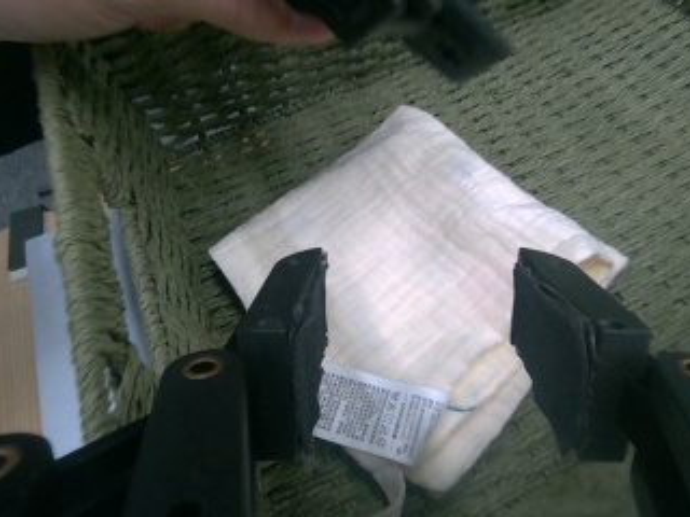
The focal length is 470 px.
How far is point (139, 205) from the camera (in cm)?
19.7
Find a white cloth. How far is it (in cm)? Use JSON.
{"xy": [421, 220], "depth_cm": 22.6}
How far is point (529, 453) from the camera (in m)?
0.198
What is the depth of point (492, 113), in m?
0.288
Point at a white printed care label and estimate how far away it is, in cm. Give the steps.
Pixel: (380, 412)
Edge pixels: (367, 451), (386, 381)
Size in the image = sqrt((386 - 367)^2 + (451 - 381)^2) = 73 px
True size ≈ 2.8 cm
Distance = focal length * true size / size in the image = 470 * 2.8 / 73 = 18.0 cm
